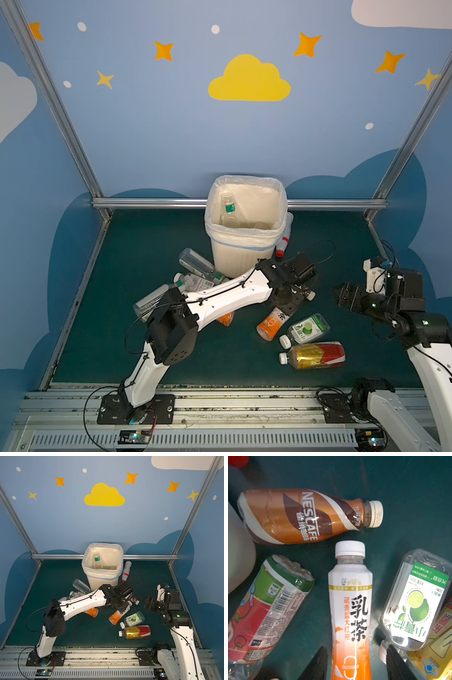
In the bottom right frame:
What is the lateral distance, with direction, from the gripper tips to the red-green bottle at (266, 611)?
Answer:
Best guess: 10 centimeters left.
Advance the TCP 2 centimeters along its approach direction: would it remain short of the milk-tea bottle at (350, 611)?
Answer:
yes
